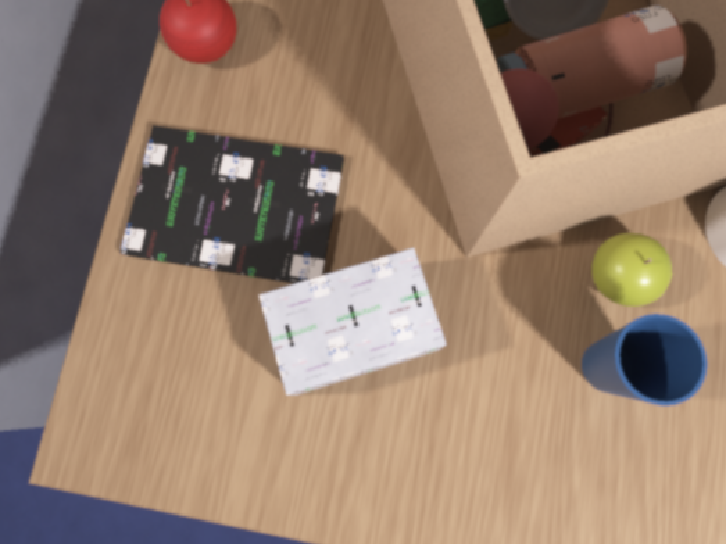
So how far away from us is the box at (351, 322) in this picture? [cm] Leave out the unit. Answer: 51.4
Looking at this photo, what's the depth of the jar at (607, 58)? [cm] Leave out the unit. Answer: 51.8
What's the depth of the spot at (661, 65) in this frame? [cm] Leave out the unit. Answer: 52.4
